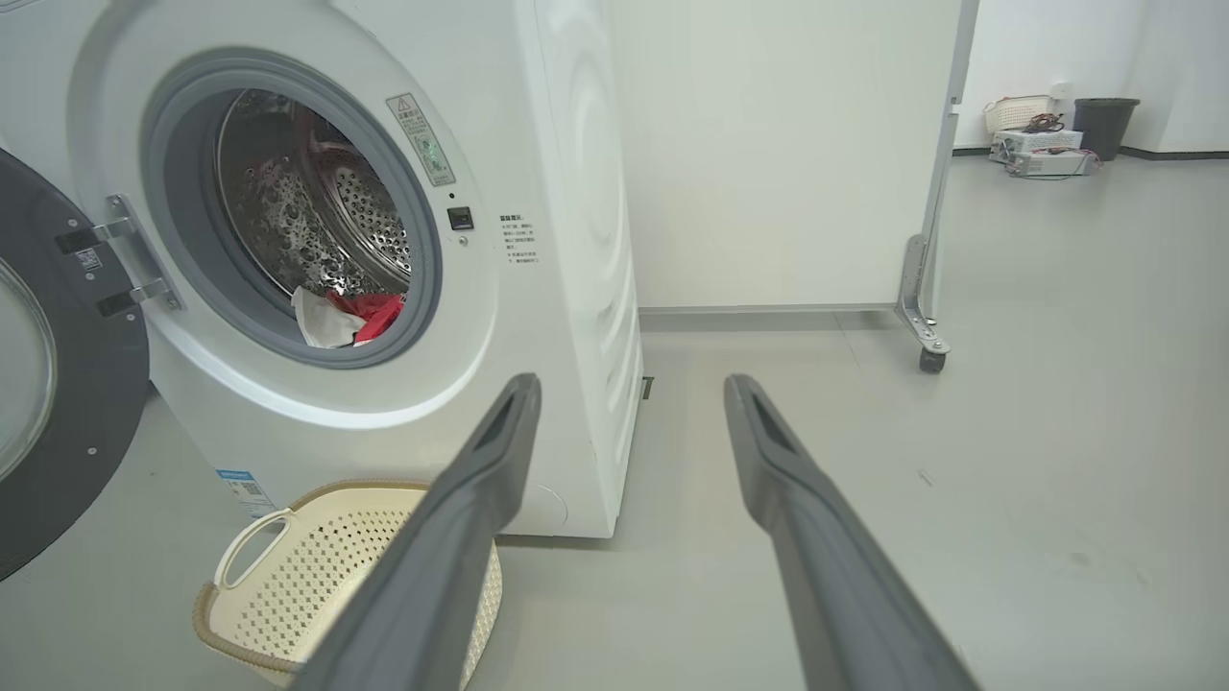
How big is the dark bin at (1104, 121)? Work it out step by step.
Actual size ~ 27.3 cm
Endpoints: (1101, 159), (1107, 98)
Size in pixels = sqrt((1107 - 1101)**2 + (159 - 98)**2) = 61 px
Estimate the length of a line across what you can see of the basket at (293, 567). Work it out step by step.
Actual size ~ 23.0 cm
Endpoints: (229, 657), (355, 481)
Size in pixels = sqrt((355 - 229)**2 + (657 - 481)**2) = 216 px
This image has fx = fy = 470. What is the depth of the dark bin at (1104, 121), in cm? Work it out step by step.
Distance from the camera = focal length * actual size / size in pixels = 470 * 27.3 / 61 = 210.3 cm
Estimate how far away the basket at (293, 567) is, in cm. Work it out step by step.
Distance from the camera = focal length * actual size / size in pixels = 470 * 23.0 / 216 = 50.0 cm
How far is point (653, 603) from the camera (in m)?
0.602
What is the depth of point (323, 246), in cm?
65.6
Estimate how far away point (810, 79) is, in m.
0.822
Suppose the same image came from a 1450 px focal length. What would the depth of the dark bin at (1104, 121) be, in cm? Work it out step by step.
Distance from the camera = focal length * actual size / size in pixels = 1450 * 27.3 / 61 = 648.9 cm
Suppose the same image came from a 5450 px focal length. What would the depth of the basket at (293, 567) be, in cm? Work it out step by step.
Distance from the camera = focal length * actual size / size in pixels = 5450 * 23.0 / 216 = 580.3 cm
